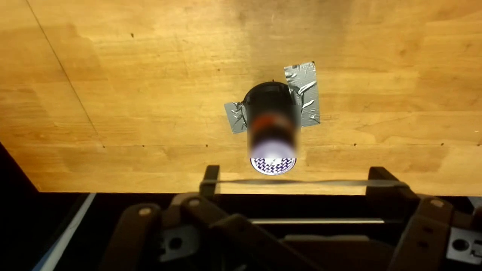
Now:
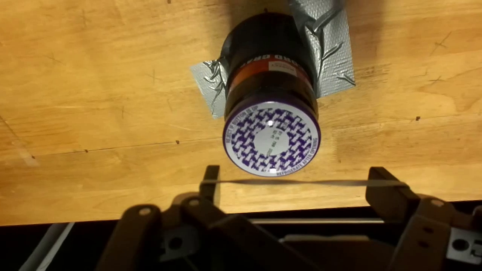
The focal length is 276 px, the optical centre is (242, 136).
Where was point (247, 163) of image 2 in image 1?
[260, 167]
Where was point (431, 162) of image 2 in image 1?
[363, 170]
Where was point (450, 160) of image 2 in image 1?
hidden
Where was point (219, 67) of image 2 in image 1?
[241, 106]
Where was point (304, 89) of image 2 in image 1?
[290, 135]
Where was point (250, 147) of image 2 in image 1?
[262, 160]
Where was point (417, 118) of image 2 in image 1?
[354, 144]
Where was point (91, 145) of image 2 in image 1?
[147, 142]
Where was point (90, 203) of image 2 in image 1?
[135, 180]
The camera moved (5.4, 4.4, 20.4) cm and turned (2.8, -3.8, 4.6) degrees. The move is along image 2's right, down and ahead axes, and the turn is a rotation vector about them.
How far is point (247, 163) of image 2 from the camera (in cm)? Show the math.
Match in image 1: (260, 167)
Lens distortion: small
Without the rotation = (260, 167) rotated by (-2.8, 3.8, -4.6) degrees = (282, 179)
Disparity in x = 282 - 247 = 35 px
Pixels from centre = 282 - 242 = 40 px
Depth = (focal length * move right - pixels from centre * move ahead) / disparity = (276 * 5.4 - 40 * 20.4) / 35 = (1490.4 - 816) / 35 = 674.4 / 35 = 19.3 cm
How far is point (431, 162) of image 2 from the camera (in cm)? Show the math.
Match in image 1: (363, 170)
Lens distortion: small
Without the rotation = (363, 170) rotated by (-2.8, 3.8, -4.6) degrees = (389, 174)
Disparity in x = 389 - 431 = -42 px
Pixels from centre = 389 - 242 = 147 px
Depth = (focal length * move right - pixels from centre * move ahead) / disparity = (276 * 5.4 - 147 * 20.4) / (-42) = (1490.4 - 2998.8) / (-42) = -1508.4 / (-42) = 35.9 cm
